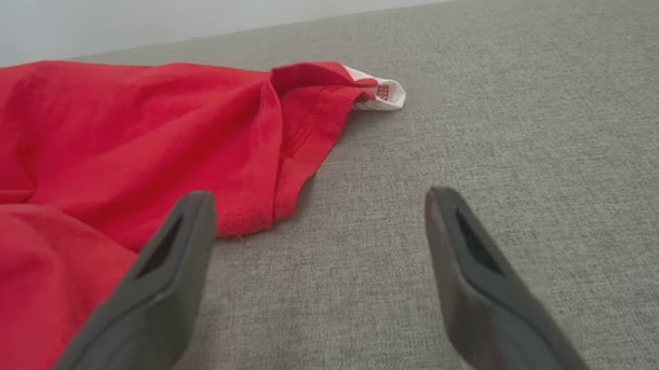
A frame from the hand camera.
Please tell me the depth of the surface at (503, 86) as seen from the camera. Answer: 26.6 centimetres
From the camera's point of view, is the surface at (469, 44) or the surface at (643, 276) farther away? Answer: The surface at (469, 44)
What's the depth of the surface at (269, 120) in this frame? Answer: 23.2 centimetres
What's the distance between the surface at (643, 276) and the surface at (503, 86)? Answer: 12.3 centimetres
